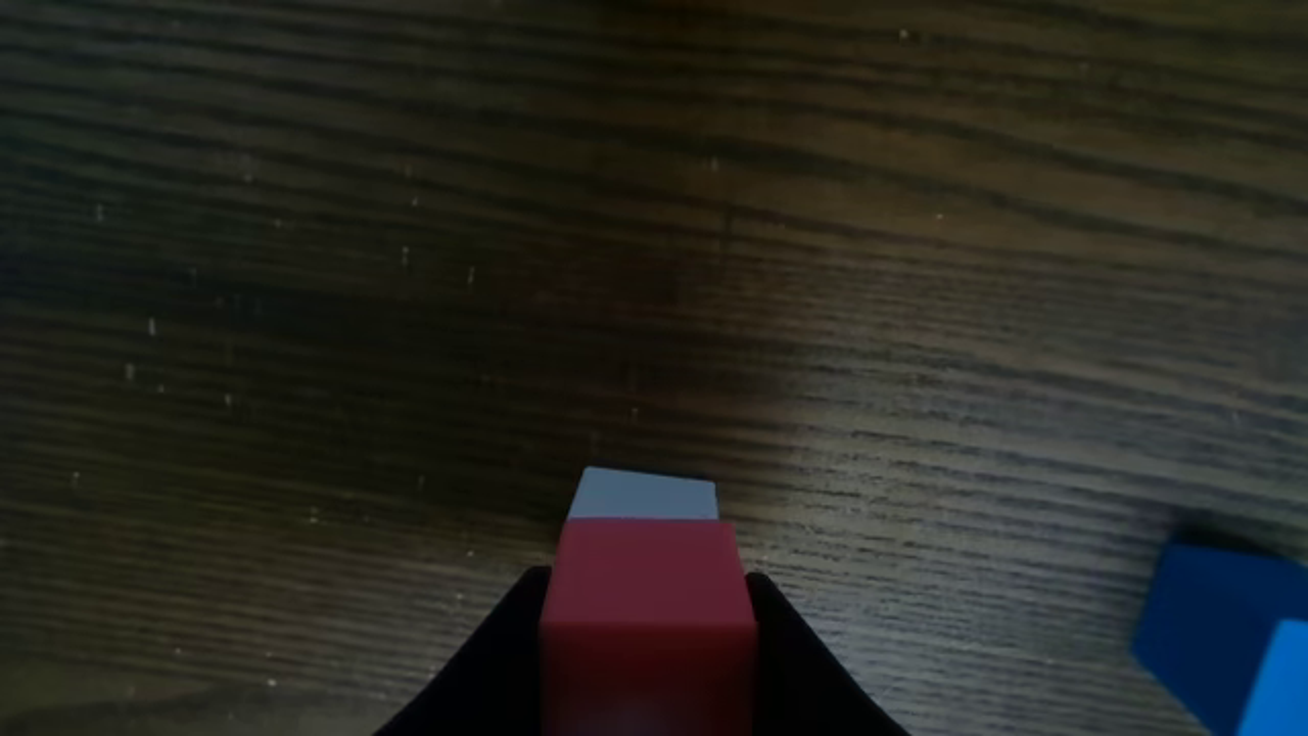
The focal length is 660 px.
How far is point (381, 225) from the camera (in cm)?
12.5
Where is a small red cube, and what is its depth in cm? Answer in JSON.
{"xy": [642, 638], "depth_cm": 7.5}
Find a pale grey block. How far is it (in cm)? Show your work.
Pixel: (644, 493)
Edges: (575, 493), (716, 493)
Size in the image = 716 − 575 = 141 px
Physical size ≈ 2.7 cm
Distance from the camera = focal length × physical size / size in the image = 660 × 2.7 / 141 = 12.6 cm
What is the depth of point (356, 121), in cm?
12.1
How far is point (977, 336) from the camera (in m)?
0.124
